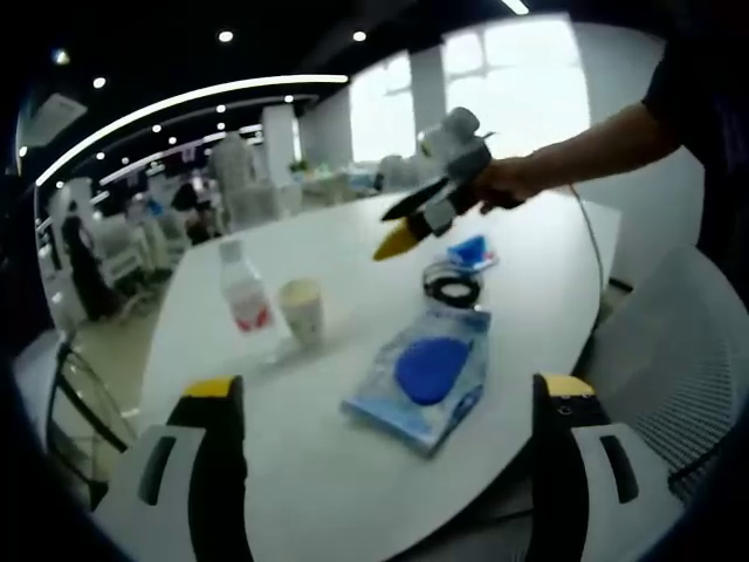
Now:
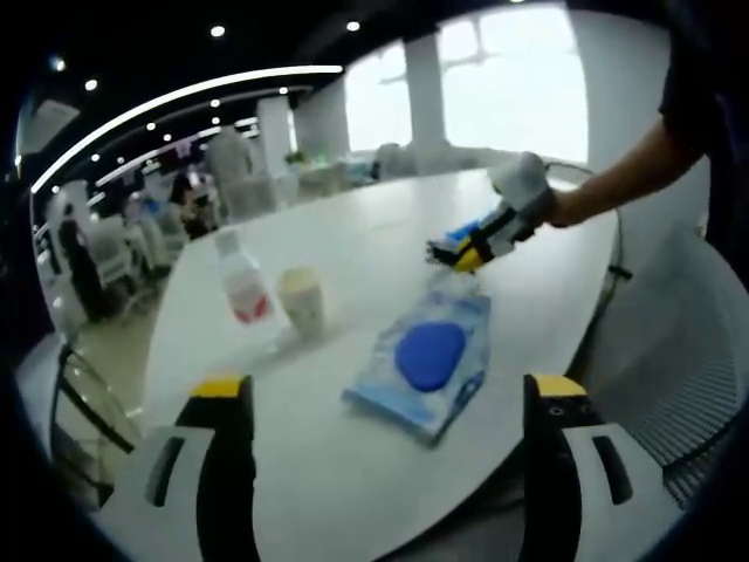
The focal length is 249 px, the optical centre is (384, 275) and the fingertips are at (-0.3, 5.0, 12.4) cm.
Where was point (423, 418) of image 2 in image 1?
[420, 431]
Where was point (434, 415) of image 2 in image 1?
[432, 428]
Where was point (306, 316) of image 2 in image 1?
[307, 328]
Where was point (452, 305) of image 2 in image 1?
[452, 320]
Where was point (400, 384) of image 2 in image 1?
[399, 397]
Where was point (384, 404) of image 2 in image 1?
[382, 416]
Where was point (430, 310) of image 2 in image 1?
[430, 325]
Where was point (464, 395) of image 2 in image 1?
[461, 409]
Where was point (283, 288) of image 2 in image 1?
[286, 300]
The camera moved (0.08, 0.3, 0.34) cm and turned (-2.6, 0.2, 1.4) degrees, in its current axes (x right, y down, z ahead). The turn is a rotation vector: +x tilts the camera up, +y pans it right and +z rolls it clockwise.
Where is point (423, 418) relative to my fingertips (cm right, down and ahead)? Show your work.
In image 1: (420, 431)
Lens distortion: too large to triangulate
Depth ≈ 20.3 cm
Right of the camera ≈ 3.6 cm
Down from the camera ≈ 13.3 cm
From the fingertips = (right, down, depth) − fingertips = (3.6, 13.3, 20.3) − (-0.3, 5.0, 12.4) = (3.9, 8.3, 7.9) cm
Between the fingers? no
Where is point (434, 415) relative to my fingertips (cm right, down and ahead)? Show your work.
In image 1: (432, 428)
Lens distortion: too large to triangulate
Depth ≈ 20.6 cm
Right of the camera ≈ 4.8 cm
Down from the camera ≈ 13.2 cm
From the fingertips = (right, down, depth) − fingertips = (4.8, 13.2, 20.6) − (-0.3, 5.0, 12.4) = (5.1, 8.2, 8.2) cm
Between the fingers? no
